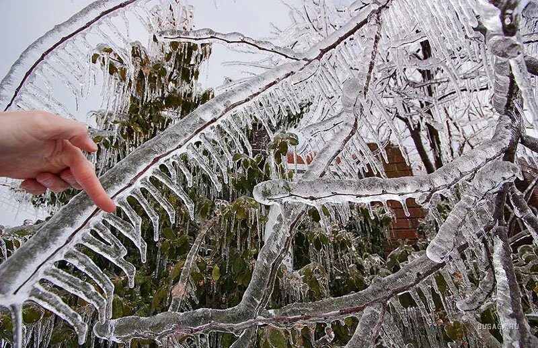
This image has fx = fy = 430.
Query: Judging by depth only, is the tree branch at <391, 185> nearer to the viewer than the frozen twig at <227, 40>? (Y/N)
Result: Y
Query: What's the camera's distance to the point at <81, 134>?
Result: Roughly 62.4 cm.
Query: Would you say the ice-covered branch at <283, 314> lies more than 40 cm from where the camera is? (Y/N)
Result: Y
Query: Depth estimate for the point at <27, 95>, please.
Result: Depth: 75.1 cm.
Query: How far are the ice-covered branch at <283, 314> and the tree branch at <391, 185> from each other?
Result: My estimate is 30.8 cm.
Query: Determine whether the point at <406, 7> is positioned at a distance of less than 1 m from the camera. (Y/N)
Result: Y
